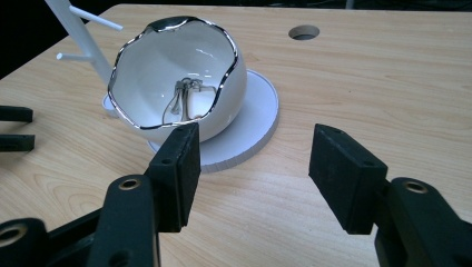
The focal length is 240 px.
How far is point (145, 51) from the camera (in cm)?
26.8
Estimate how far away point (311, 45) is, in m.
0.371
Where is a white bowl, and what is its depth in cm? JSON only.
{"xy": [184, 49], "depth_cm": 28.5}
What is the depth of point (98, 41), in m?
0.525
